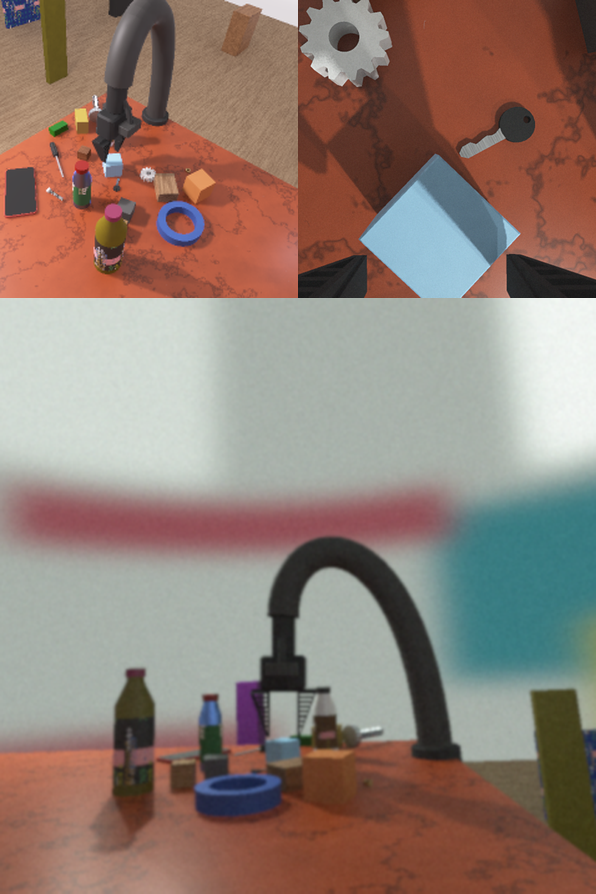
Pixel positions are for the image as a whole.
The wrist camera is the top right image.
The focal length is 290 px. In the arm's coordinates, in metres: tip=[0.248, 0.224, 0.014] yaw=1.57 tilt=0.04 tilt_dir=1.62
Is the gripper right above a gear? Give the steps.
Gear: pixel (339, 26)
Spot straight below the gripper: (436, 267)
Error right in the picture ≈ -0.047 m
Error up in the picture ≈ 0.106 m
Picture right, in the arm's axes = (cos(yaw), sin(yaw)) = (cos(1.57), sin(1.57)) = (0.001, 1.000)
Picture up, in the arm's axes = (-sin(yaw), cos(yaw)) = (-1.000, 0.001)
Move = error right · picture right + error up · picture up = -0.047 · (0.001, 1.000) + 0.106 · (-1.000, 0.001) = (-0.106, -0.047) m
Target = tip + move = (0.248, 0.224) + (-0.106, -0.047) = (0.142, 0.177) m
Length of the move = √((-0.106)² + (-0.047)²) = 0.116 m
Lined up (within 0.02 m)? 0.116 ≥ 0.02, so no
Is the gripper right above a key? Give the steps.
Key: pixel (506, 130)
Spot straight below the gripper: (436, 267)
Error right in the picture ≈ 0.038 m
Error up in the picture ≈ 0.055 m
Picture right, in the arm's axes = (cos(yaw), sin(yaw)) = (cos(1.57), sin(1.57)) = (0.001, 1.000)
Picture up, in the arm's axes = (-sin(yaw), cos(yaw)) = (-1.000, 0.001)
Move = error right · picture right + error up · picture up = 0.038 · (0.001, 1.000) + 0.055 · (-1.000, 0.001) = (-0.055, 0.038) m
Target = tip + move = (0.248, 0.224) + (-0.055, 0.038) = (0.193, 0.262) m
Length of the move = √((-0.055)² + 0.038²) = 0.067 m
Lined up (within 0.02 m)? 0.067 ≥ 0.02, so no
